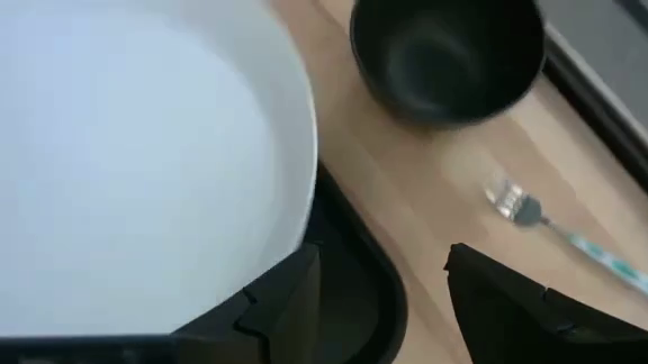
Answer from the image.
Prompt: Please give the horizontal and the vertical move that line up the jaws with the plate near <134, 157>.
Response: Centering the claw on the plate near <134, 157> means moving it 5.6 in left and 0.2 in up.

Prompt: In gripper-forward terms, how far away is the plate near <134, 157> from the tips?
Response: In the gripper's forward direction, the gap from the tips to the plate near <134, 157> measures 4.5 in.

